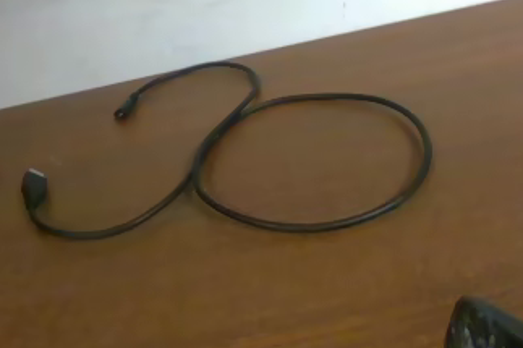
<question>Identify whether the small plug @ (33, 186) is left or right of the gripper in the image. Answer in a sentence.</question>
<answer>To grasp the small plug @ (33, 186), the jaws have to slide left.</answer>
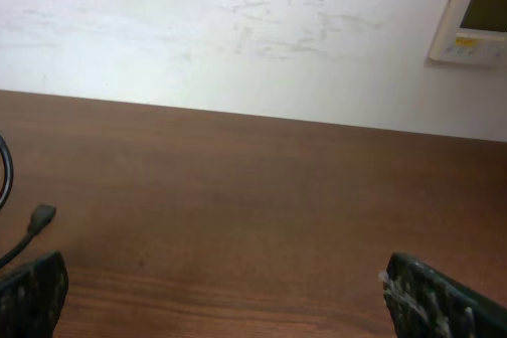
<question>Identify whether the small connector @ (43, 213) is left or right of the gripper in the image. Answer in a sentence.</question>
<answer>To grasp the small connector @ (43, 213), the jaws have to slide left.</answer>
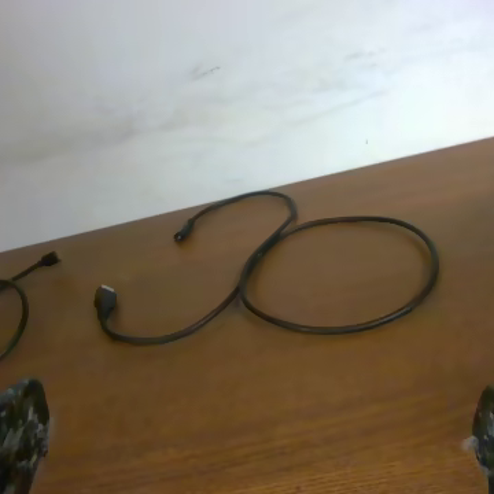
<question>Identify whether the small plug @ (106, 295) is left or right of the gripper in the image. Answer in a sentence.</question>
<answer>To grasp the small plug @ (106, 295), the jaws have to slide left.</answer>
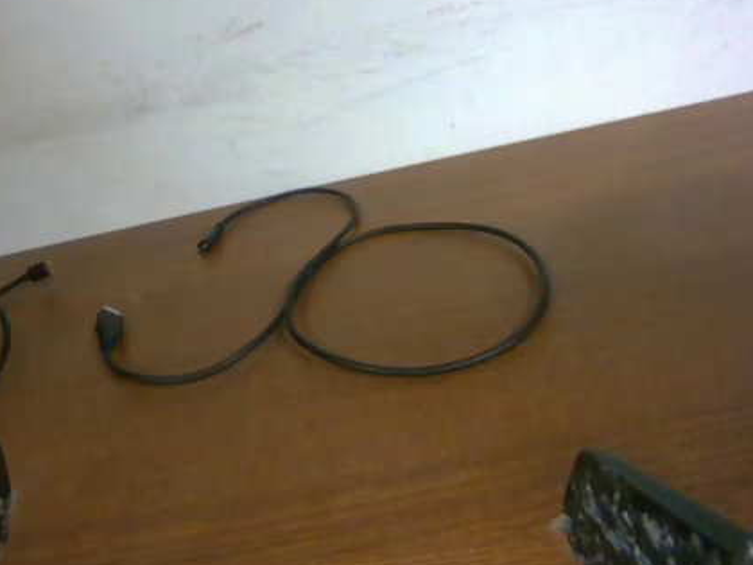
<question>Identify whether the small plug @ (108, 323) is left or right of the gripper in the image. Answer in a sentence.</question>
<answer>To grasp the small plug @ (108, 323), the jaws have to slide left.</answer>
